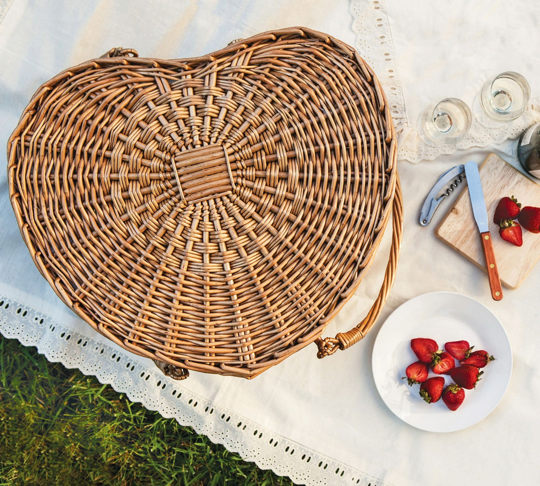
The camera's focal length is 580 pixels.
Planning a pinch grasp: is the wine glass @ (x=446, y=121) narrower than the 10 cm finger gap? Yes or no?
Yes
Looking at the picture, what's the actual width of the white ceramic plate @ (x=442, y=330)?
About 20.0 cm
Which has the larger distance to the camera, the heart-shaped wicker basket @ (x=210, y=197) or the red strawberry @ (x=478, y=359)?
The red strawberry
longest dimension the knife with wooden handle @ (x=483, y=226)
About 19.9 cm
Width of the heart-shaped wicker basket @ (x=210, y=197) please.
About 44.5 cm
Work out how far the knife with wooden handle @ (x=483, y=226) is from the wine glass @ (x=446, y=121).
About 15.9 cm
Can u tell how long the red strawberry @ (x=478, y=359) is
About 4.8 cm
